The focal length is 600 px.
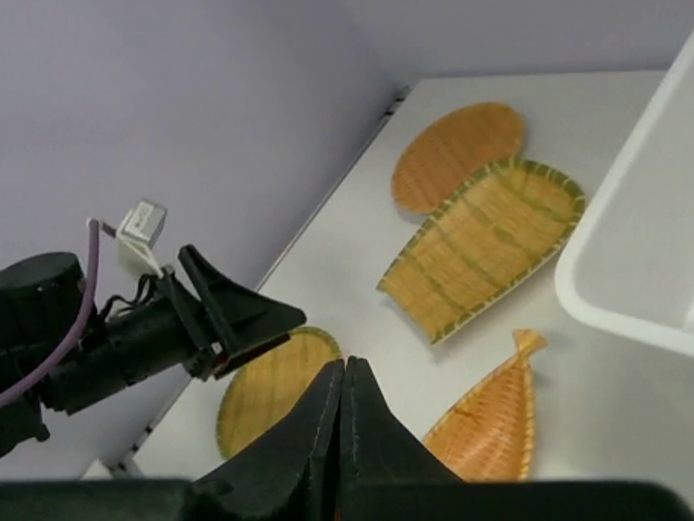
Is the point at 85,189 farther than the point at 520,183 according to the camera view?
Yes

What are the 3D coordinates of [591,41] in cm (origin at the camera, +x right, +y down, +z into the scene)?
(28.2, -25.2, 69.2)

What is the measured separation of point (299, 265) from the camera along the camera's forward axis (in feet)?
2.716

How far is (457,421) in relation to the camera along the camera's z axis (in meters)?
0.485

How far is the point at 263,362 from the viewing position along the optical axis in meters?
0.716

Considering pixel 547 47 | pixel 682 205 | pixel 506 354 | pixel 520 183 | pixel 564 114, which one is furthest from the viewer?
pixel 547 47

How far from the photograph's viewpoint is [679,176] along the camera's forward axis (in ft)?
1.312

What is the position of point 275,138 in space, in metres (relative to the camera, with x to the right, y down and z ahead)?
(-0.106, -0.180, 0.913)

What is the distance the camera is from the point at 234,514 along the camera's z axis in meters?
0.041

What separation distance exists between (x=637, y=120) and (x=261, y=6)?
1.728ft

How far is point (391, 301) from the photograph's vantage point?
670mm

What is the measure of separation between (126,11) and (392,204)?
0.404 meters

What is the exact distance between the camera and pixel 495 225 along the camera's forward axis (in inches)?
24.86

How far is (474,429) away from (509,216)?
0.243m

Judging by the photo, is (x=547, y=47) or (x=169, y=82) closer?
(x=547, y=47)

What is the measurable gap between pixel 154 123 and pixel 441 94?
40.5cm

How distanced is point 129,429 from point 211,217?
1.072ft

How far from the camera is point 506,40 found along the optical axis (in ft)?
2.563

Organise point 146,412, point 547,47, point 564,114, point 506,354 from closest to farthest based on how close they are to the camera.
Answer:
point 506,354, point 564,114, point 547,47, point 146,412

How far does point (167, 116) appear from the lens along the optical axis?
2.663 ft

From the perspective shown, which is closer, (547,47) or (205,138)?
(547,47)

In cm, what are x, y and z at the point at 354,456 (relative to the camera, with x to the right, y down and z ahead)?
(0.1, 2.8, 8.4)

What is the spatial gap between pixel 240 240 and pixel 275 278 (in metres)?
0.107
